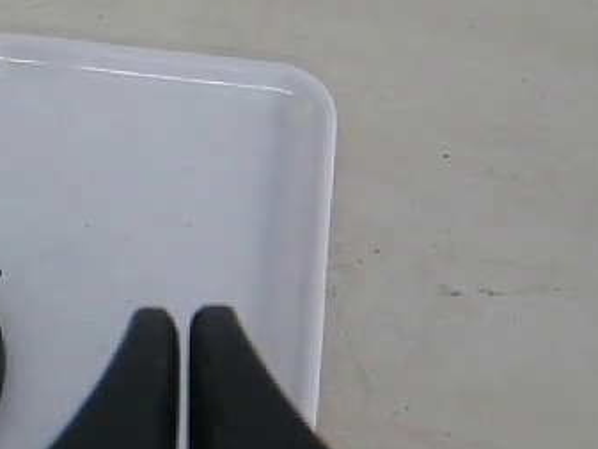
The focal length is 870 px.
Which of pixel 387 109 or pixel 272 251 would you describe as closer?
pixel 272 251

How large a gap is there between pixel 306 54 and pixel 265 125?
4.8cm

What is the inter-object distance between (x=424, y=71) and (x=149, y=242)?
16.1 centimetres

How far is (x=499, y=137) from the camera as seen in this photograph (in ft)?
1.386

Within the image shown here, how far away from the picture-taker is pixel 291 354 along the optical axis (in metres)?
0.366

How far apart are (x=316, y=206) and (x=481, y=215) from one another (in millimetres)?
73

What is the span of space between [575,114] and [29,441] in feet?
0.939

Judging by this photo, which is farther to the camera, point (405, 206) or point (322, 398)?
point (405, 206)

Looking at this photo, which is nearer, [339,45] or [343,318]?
[343,318]

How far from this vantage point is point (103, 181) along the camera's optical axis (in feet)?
1.305

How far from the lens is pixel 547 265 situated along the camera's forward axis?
395 mm

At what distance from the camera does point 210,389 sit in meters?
0.095

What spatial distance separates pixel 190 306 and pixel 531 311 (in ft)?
0.464

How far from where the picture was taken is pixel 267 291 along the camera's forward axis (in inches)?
14.96

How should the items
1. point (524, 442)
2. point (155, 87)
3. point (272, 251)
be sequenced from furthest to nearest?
point (155, 87) > point (272, 251) > point (524, 442)

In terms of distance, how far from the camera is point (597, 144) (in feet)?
1.393

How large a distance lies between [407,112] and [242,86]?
8.0cm

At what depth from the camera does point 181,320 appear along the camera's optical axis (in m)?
0.111

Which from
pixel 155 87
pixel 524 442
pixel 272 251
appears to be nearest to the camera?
pixel 524 442

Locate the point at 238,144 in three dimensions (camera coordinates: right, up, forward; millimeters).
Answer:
(-28, 37, 411)

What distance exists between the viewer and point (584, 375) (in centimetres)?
37.5

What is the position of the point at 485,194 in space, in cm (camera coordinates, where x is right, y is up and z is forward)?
(8.3, 1.4, 40.9)

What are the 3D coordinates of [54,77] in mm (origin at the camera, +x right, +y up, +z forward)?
(-121, 73, 421)
